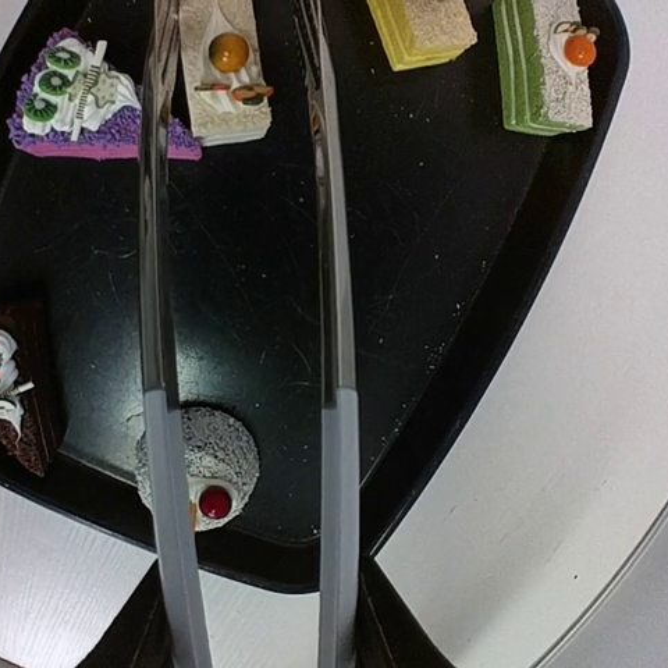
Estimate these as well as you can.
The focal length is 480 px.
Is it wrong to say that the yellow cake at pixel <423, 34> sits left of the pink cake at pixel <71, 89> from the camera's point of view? yes
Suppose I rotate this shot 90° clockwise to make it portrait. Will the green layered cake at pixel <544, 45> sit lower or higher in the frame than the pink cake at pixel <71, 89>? lower
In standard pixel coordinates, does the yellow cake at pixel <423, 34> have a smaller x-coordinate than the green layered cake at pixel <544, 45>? yes
